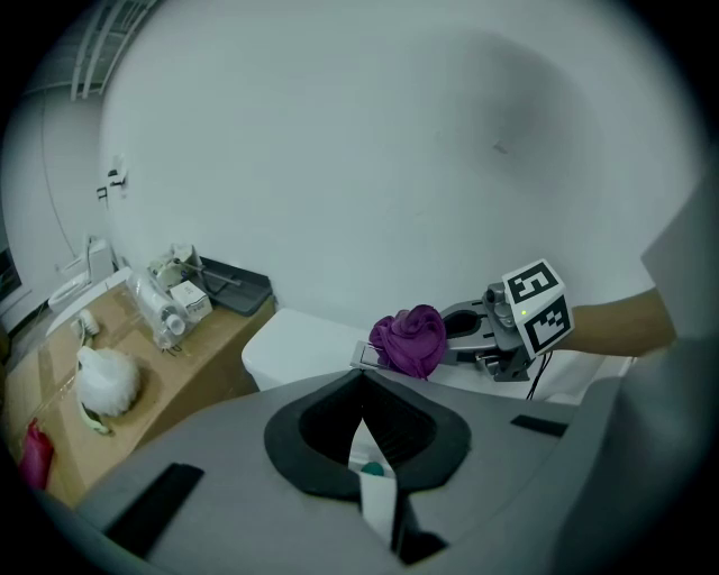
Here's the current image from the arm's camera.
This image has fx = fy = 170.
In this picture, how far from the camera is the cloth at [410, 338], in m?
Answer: 0.188 meters.
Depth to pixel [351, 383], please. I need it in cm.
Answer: 9.1 centimeters.
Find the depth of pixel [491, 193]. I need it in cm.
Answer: 21.4 centimeters.
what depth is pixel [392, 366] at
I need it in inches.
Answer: 7.7 inches.
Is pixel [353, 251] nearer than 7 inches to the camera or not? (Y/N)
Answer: N.
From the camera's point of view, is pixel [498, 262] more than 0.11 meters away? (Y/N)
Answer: Y.
